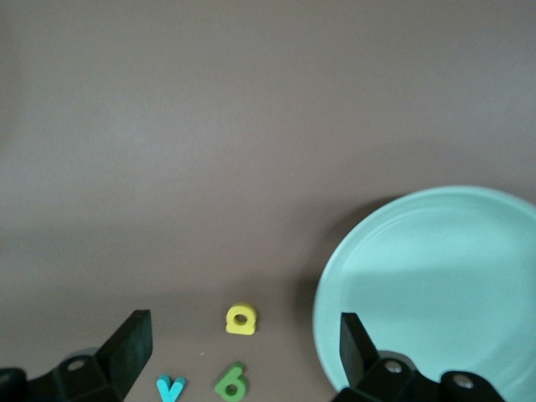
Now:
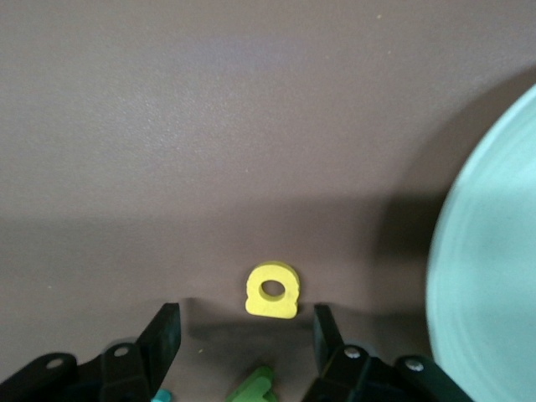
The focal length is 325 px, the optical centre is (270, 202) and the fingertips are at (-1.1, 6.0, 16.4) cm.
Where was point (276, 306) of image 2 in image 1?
[243, 328]
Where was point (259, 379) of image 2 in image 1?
[235, 368]
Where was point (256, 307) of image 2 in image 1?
[231, 329]
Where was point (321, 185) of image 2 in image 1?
[265, 263]
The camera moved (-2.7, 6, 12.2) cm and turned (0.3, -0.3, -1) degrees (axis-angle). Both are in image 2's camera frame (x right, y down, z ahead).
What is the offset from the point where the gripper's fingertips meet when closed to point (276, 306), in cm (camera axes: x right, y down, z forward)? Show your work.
Match in image 1: (243, 328)
Lens distortion: small
Without the rotation = (243, 328) rotated by (-0.3, 0.3, 1) degrees = (242, 329)
Disparity in x = 242 - 276 = -34 px
Pixels from centre = 242 - 270 = -28 px
Depth = (focal length * move right - pixels from centre * move ahead) / disparity = (325 * (-2.7) - (-28) * 12.2) / (-34) = (-877.5 - (-341.6)) / (-34) = -535.9 / (-34) = 15.8 cm
Right of the camera = (x - centre x) * depth / focal length = (276 - 270) * 15.8 / 325 = 0.3 cm
Down from the camera = (y - centre y) * depth / focal length = (306 - 202) * 15.8 / 325 = 5.1 cm
Offset = (right, down, depth) - fingertips = (0.3, 5.1, 15.8) - (-1.1, 6.0, 16.4) = (1.4, -0.9, -0.6) cm
Between the fingers? yes
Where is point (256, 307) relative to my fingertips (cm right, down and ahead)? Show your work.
Match in image 1: (231, 329)
Lens distortion: small
Without the rotation = (231, 329) rotated by (-0.3, 0.3, 1) degrees = (230, 330)
Disparity in x = 230 - 256 = -26 px
Pixels from centre = 230 - 270 = -40 px
Depth = (focal length * move right - pixels from centre * move ahead) / disparity = (325 * (-2.7) - (-40) * 12.2) / (-26) = (-877.5 - (-488)) / (-26) = -389.5 / (-26) = 15.0 cm
Right of the camera = (x - centre x) * depth / focal length = (256 - 270) * 15.0 / 325 = -0.6 cm
Down from the camera = (y - centre y) * depth / focal length = (307 - 202) * 15.0 / 325 = 4.8 cm
Offset = (right, down, depth) - fingertips = (-0.6, 4.8, 15.0) - (-1.1, 6.0, 16.4) = (0.5, -1.2, -1.4) cm
Between the fingers? maybe
